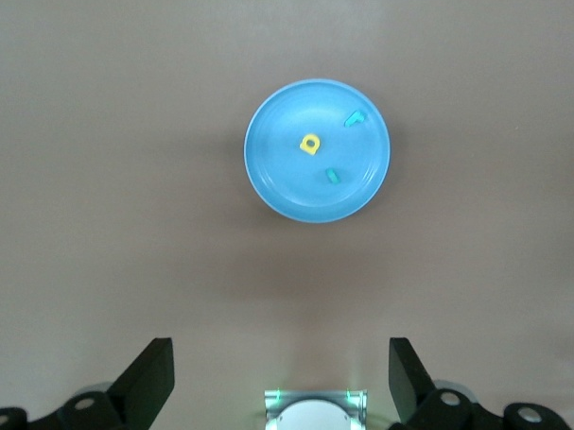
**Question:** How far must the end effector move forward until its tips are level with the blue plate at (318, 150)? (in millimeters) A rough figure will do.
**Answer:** 360 millimeters

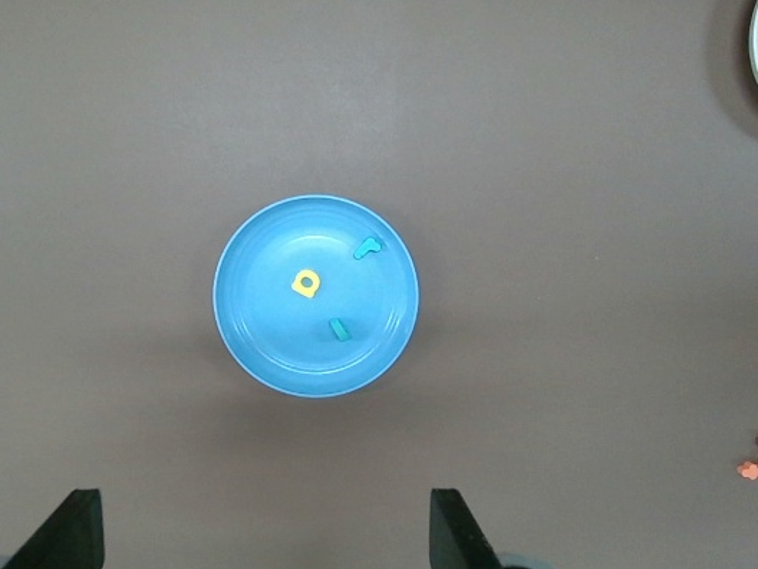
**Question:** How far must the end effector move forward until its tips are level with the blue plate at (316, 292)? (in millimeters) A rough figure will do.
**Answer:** 392 millimeters

